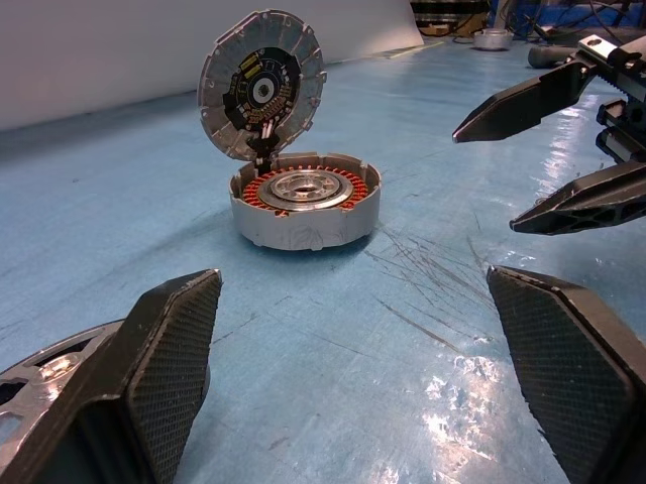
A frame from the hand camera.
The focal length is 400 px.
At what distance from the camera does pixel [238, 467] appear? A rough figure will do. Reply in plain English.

Relative to the camera, pixel [238, 467] sits at a depth of 12 cm.

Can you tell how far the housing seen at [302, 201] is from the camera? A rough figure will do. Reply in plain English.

From the viewpoint of this photo, the housing seen at [302, 201] is 23 cm away.

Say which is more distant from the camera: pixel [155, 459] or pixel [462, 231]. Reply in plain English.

For pixel [155, 459] versus pixel [462, 231], the deeper object is pixel [462, 231].

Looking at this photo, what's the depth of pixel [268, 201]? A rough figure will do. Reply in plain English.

Relative to the camera, pixel [268, 201] sits at a depth of 23 cm.

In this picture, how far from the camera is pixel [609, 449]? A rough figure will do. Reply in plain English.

From where the picture was taken, pixel [609, 449] is about 6 cm away.

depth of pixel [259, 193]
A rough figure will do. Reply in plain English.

Along the camera's viewing axis, pixel [259, 193] is 24 cm out.

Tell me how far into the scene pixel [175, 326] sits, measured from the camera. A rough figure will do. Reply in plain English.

Pixel [175, 326] lies at roughly 8 cm from the camera.

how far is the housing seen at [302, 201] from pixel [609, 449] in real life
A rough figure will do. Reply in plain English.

The 3D distance between pixel [609, 449] and the housing seen at [302, 201] comes to 19 cm.

